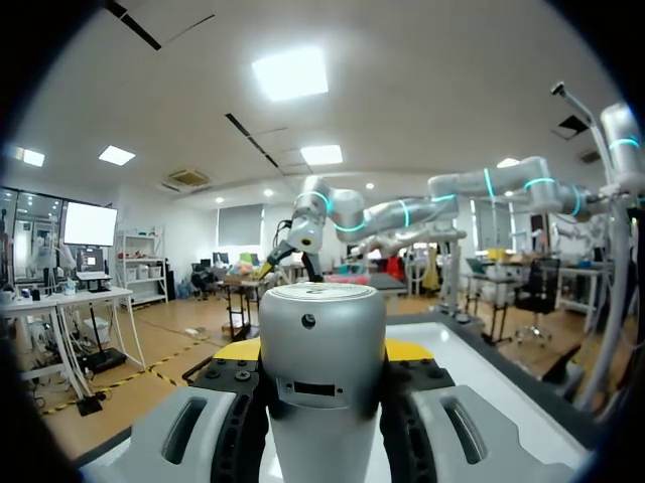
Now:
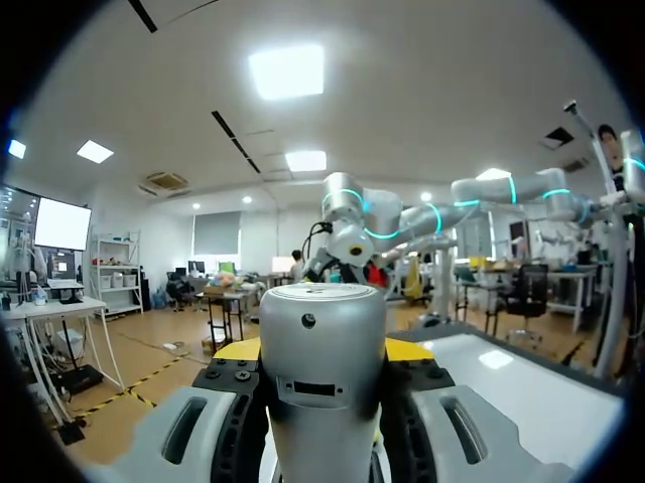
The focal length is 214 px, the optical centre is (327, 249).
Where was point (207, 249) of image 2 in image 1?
[230, 240]
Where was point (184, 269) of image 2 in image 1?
[209, 260]
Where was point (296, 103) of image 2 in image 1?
[304, 102]
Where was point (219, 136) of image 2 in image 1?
[235, 135]
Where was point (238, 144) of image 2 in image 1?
[254, 142]
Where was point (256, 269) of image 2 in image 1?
hidden
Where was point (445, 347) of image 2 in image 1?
[408, 332]
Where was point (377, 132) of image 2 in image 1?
[387, 125]
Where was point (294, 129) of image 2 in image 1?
[306, 126]
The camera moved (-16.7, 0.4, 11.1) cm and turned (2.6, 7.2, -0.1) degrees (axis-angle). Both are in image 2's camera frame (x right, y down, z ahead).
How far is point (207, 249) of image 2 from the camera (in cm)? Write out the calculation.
In image 1: (230, 240)
Lens distortion: too large to triangulate
Estimated depth ≈ 467.2 cm
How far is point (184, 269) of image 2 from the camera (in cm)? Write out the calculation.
In image 1: (209, 260)
Lens distortion: too large to triangulate
Estimated depth ≈ 467.5 cm
